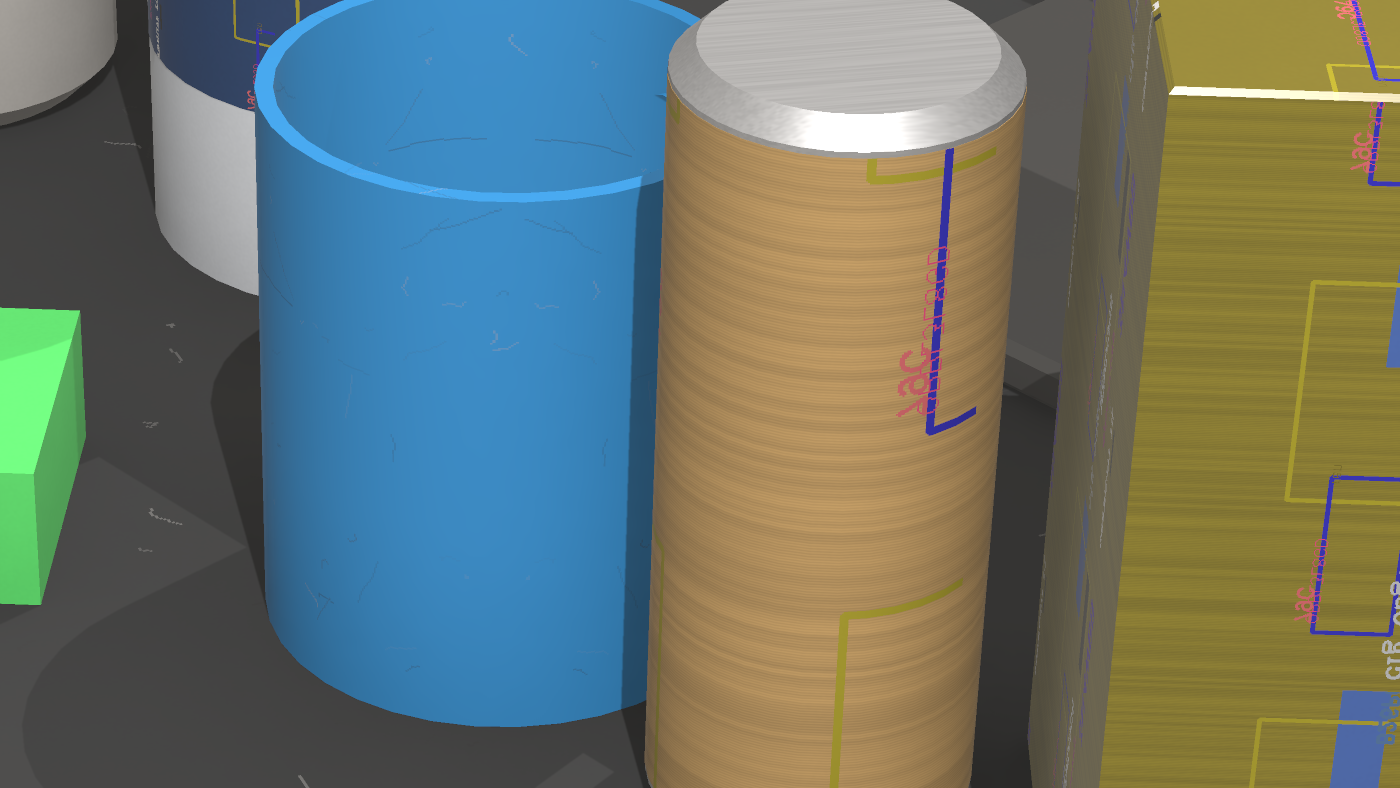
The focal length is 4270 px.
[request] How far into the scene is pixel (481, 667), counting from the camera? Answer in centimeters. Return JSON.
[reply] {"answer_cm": 70.1}
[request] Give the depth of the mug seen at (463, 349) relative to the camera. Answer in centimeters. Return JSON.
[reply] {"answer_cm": 67.0}
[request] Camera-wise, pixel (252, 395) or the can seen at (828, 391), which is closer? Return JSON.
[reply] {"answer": "can seen at (828, 391)"}
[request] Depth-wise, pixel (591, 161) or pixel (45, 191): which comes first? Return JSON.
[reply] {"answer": "pixel (591, 161)"}
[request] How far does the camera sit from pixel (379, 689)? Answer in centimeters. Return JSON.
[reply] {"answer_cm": 70.9}
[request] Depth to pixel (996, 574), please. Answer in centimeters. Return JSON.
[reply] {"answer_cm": 75.2}
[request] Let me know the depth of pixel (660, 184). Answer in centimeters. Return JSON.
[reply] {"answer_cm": 66.5}
